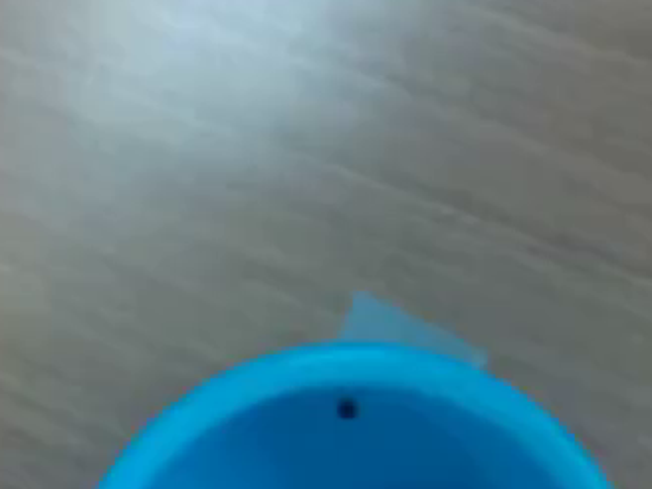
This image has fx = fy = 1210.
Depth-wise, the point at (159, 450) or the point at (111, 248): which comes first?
The point at (159, 450)
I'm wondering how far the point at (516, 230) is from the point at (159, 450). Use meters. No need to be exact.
0.11m
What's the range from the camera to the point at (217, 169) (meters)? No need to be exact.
0.28m
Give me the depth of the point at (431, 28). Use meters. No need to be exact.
0.28m
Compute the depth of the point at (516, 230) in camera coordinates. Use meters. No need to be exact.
0.28m
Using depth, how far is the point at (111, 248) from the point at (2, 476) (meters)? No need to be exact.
0.06m
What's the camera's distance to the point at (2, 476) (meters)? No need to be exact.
0.27m
